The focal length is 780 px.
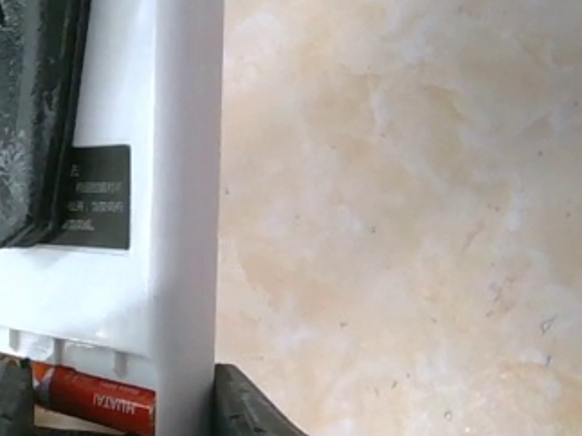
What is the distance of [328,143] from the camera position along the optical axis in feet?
1.08

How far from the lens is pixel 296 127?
33.8cm

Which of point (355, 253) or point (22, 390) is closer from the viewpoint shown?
point (22, 390)

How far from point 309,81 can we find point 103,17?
0.716ft

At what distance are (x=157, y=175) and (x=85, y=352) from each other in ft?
0.12

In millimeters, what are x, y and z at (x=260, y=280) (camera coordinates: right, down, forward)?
(-14, 27, 340)

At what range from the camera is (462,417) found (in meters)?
0.28

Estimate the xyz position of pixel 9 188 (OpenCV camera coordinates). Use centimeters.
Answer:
(-4.6, -0.5, 12.4)

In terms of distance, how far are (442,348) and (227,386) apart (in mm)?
177

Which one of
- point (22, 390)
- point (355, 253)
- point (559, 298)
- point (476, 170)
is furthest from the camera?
point (355, 253)

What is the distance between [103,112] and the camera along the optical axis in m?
0.12

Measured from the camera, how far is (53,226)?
0.419ft

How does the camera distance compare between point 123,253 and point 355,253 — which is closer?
point 123,253

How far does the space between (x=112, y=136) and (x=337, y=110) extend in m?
0.21

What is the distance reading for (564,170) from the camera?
0.28 m

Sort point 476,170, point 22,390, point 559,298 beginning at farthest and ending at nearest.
point 476,170 > point 559,298 > point 22,390

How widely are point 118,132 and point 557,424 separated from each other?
0.20 m

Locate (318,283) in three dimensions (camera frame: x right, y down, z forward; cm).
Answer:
(1.0, 2.7, 32.3)

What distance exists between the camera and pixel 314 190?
1.080 feet

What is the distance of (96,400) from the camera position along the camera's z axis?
130 mm

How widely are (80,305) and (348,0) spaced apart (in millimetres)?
232

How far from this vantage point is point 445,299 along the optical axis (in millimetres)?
292

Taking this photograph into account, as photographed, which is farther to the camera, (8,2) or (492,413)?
(492,413)
